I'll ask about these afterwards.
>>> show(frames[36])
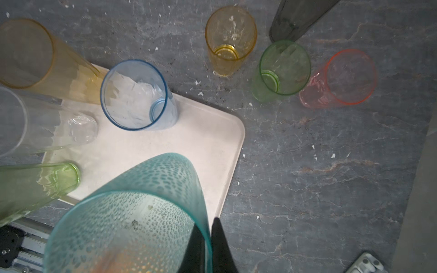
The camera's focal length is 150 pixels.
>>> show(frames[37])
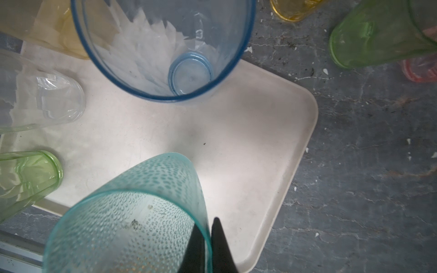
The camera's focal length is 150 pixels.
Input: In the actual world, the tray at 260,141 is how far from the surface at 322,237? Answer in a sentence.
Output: As the crow flies, the tray at 260,141 to the surface at 322,237 is 17.6 cm.
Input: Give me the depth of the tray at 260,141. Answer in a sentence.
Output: Seen from the camera, the tray at 260,141 lies at a depth of 21.8 cm.
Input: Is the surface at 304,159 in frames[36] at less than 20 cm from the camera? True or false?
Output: False.
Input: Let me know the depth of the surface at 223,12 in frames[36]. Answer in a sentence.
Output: The surface at 223,12 in frames[36] is at a depth of 25.0 cm.
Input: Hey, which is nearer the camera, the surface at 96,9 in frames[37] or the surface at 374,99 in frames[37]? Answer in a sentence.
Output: Between the surface at 96,9 in frames[37] and the surface at 374,99 in frames[37], the one that comes first in depth is the surface at 96,9 in frames[37].
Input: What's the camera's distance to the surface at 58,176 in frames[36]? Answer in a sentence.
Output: Seen from the camera, the surface at 58,176 in frames[36] lies at a depth of 27.7 cm.
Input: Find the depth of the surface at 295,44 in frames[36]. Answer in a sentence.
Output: The depth of the surface at 295,44 in frames[36] is 24.6 cm.
